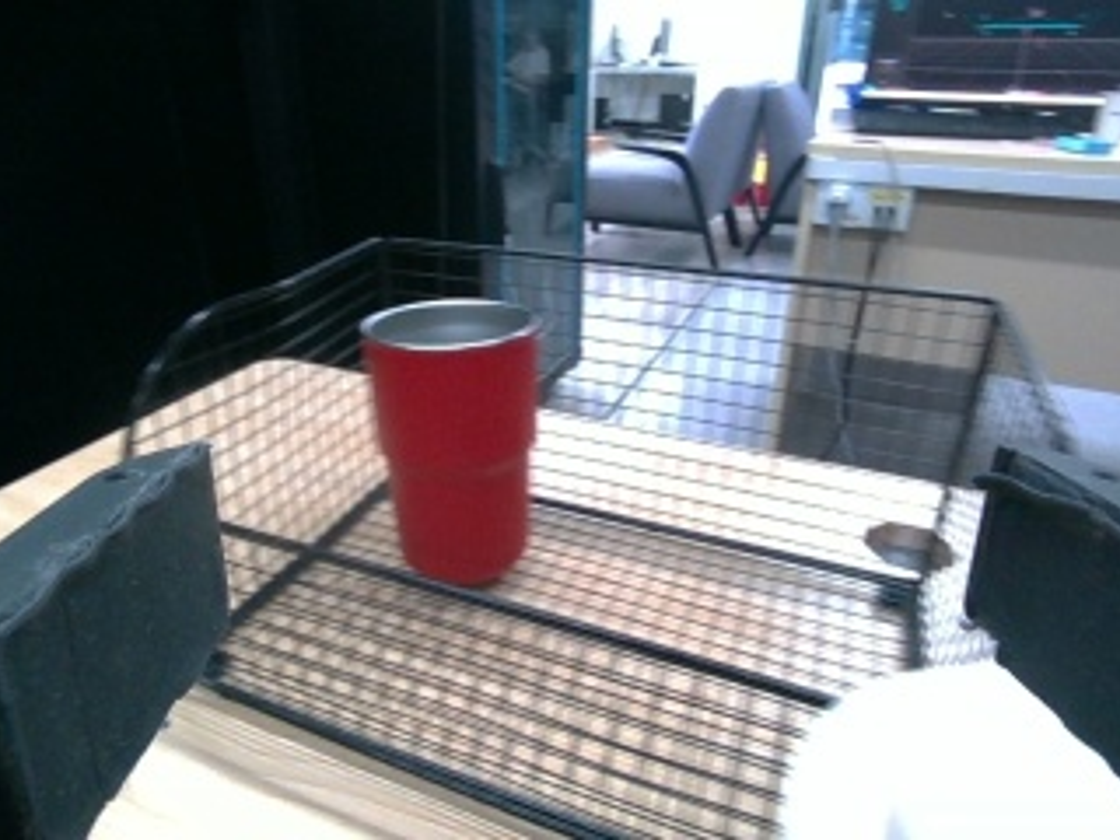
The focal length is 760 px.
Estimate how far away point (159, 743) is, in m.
0.32
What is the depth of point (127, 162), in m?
1.24
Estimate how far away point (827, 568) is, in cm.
41.6
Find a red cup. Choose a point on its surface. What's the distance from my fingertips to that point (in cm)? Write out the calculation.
Where the fingertips would meet: pixel (589, 477), depth ≈ 11.2 cm
Red cup: pixel (477, 502), depth ≈ 37.1 cm
Forward = object depth - fingertip depth = 37.1 - 11.2 = 25.9 cm
Right of the fingertips ≈ -3.4 cm
Down from the fingertips ≈ 3.1 cm
Distance = sqrt(forward^2 + right^2 + down^2) = sqrt(25.9^2 + (-3.4)^2 + 3.1^2) = 26.3 cm
